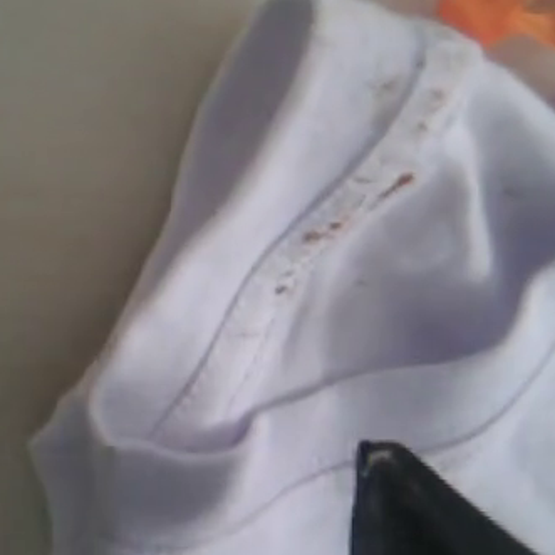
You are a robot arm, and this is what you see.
Question: In this picture, how far from the camera is the collar at column 373, row 186? A rough figure will do.
Answer: Around 14 centimetres.

Question: Follow the gripper's pointing line: does it get within 4 centimetres of the collar at column 373, row 186? (yes/no)
Answer: No.

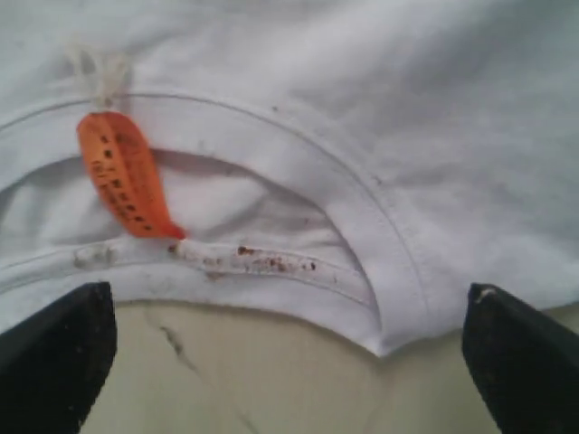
Question: In this picture, how far from the camera is the ribbed collar at column 299, row 171? A rough figure will do.
Answer: Around 15 centimetres.

Question: Follow the gripper's pointing line: does it get within 3.5 centimetres of the orange neck tag at column 123, row 176? (yes/no)
Answer: No.

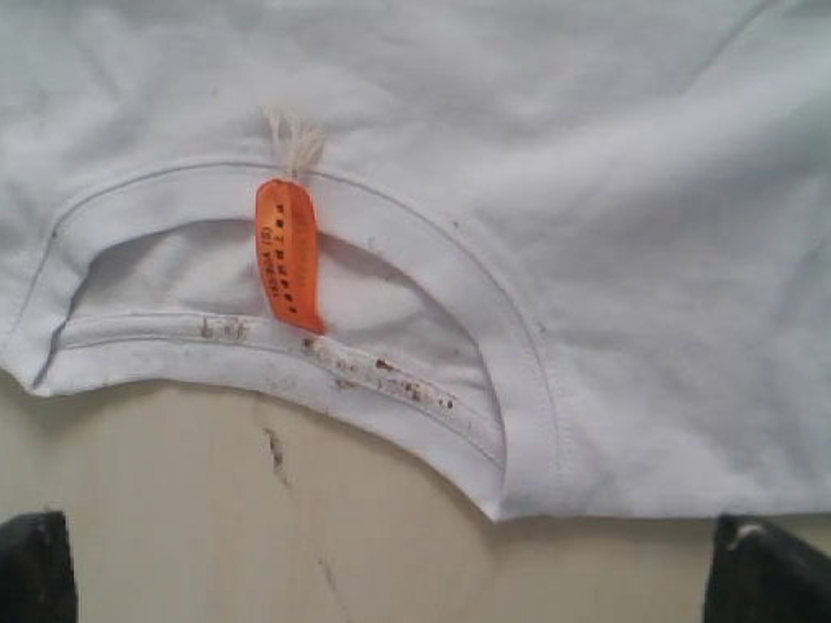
Question: In this picture, how far from the camera is the thin dark crack at column 349, row 622? A rough figure will do.
Answer: Around 29 centimetres.

